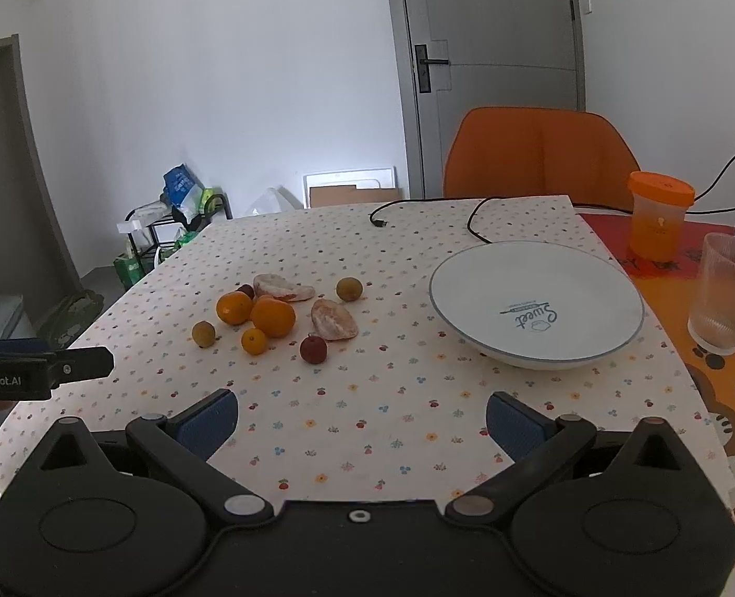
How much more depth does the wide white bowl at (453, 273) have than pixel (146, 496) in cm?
33.6
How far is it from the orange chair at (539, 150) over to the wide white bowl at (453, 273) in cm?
59.5
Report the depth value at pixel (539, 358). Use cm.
25.6
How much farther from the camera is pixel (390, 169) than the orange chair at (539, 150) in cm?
103.6
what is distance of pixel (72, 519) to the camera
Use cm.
4.1
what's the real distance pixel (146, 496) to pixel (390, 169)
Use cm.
189.7
